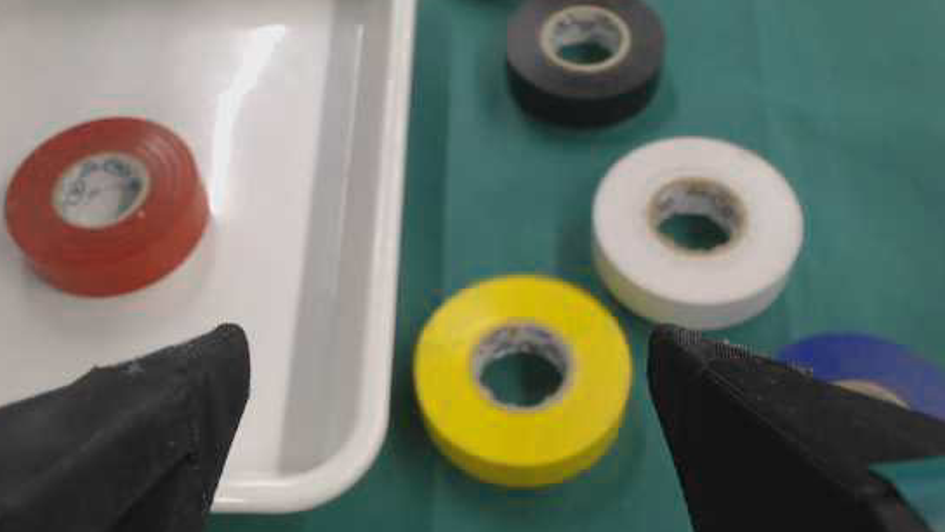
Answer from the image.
Can I get the width of the yellow tape at (508, 445)?
A) 2 in B) 3 in C) 1 in
B
The yellow tape at (508, 445) vs the white roll at (688, 176), which is nearer the lens?
A) the white roll B) the yellow tape
B
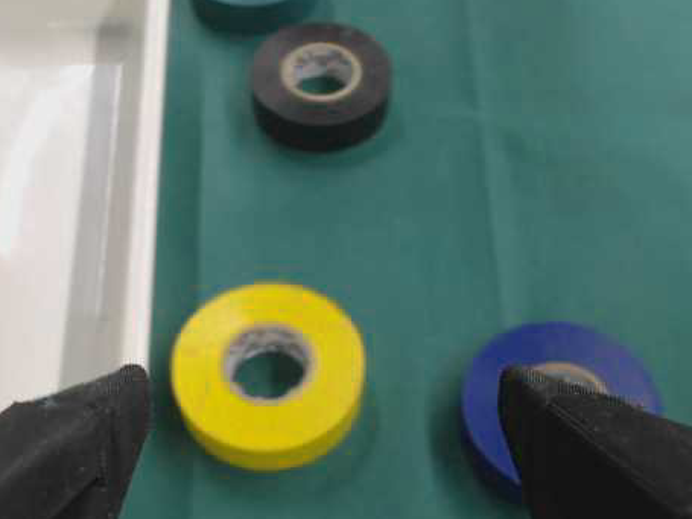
The green cloth at (592, 159) vs the yellow tape at (263, 434), which is nearer the lens?
A) the green cloth B) the yellow tape
B
